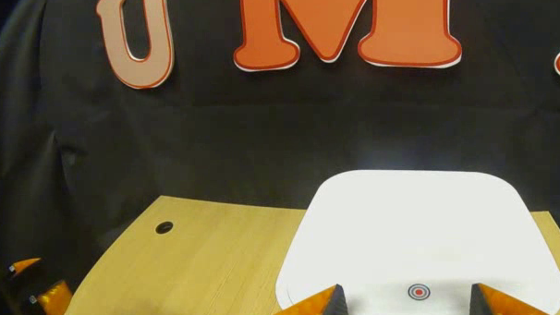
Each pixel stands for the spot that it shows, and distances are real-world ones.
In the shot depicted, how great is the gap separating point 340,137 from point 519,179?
345mm

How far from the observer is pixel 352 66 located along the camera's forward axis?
1.274 ft

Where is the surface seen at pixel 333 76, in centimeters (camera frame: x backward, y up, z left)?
(-41.0, 13.3, -7.0)

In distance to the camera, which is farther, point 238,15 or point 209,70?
point 209,70

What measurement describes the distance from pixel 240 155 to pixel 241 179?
3.08 inches

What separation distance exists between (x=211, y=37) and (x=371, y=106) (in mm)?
293

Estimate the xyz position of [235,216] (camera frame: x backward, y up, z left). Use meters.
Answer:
(-0.686, -0.151, 0.113)

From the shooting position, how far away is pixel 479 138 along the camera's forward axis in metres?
0.382

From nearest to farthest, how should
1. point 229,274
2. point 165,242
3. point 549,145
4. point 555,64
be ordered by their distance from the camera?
point 555,64 → point 549,145 → point 229,274 → point 165,242

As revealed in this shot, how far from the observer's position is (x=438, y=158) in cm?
43.4

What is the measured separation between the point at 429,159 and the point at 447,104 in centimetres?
11.9

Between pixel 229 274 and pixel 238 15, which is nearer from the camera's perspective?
pixel 238 15

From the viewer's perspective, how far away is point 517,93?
31.0cm

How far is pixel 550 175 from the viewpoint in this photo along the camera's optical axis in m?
0.367

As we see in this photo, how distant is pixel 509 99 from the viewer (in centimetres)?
32.1

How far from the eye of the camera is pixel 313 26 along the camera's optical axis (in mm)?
366

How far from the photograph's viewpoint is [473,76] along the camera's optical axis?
32.5 cm
